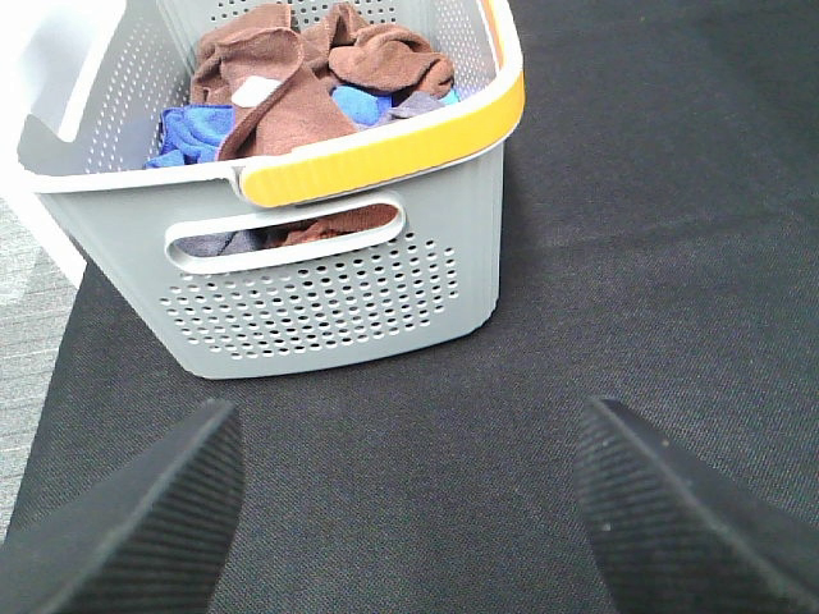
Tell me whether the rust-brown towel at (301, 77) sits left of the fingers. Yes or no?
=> yes
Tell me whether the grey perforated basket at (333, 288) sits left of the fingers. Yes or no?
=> yes
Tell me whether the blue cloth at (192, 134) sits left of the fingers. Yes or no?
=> yes
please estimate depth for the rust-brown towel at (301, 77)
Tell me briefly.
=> Approximately 47.2 centimetres.
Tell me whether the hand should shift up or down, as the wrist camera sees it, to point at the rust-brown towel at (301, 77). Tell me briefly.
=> In the picture, up.
